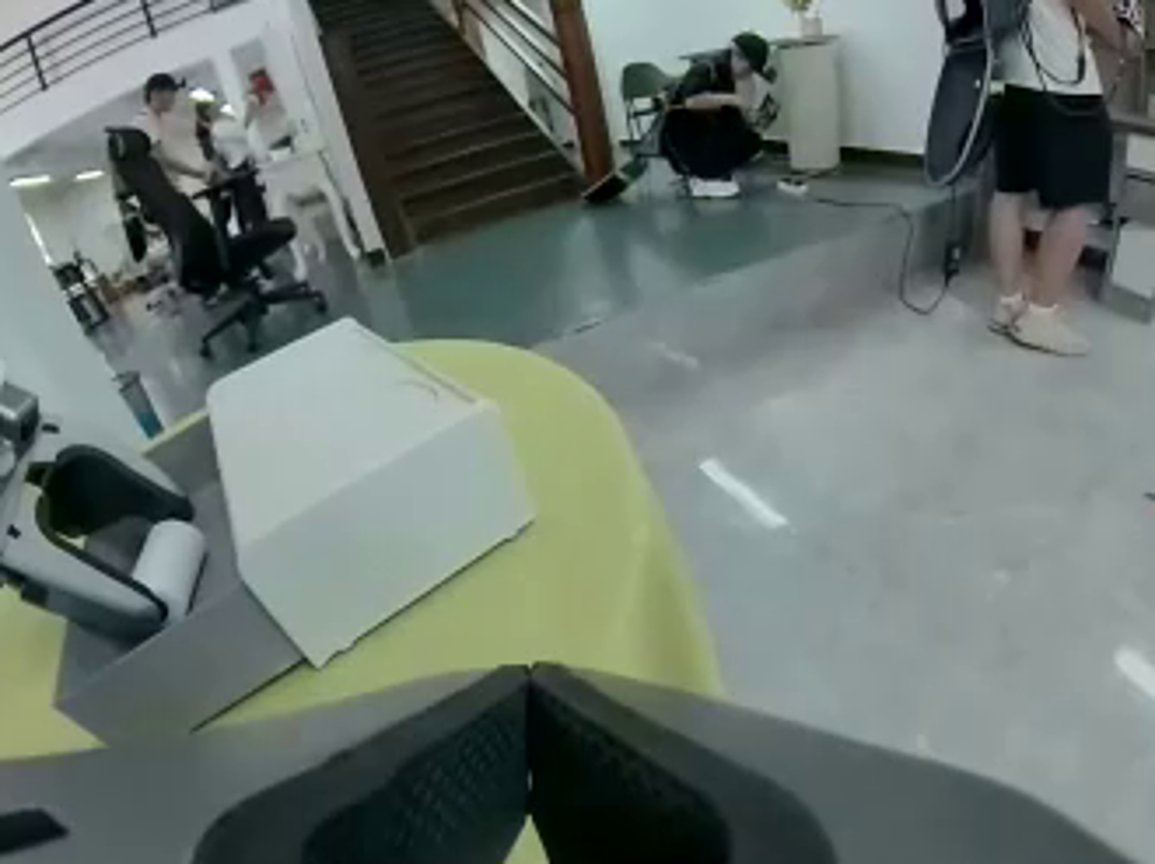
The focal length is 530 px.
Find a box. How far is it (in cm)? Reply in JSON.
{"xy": [372, 477], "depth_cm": 23.0}
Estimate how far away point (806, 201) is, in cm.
222.2
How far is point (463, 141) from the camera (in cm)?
349.2
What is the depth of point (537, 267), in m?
2.164
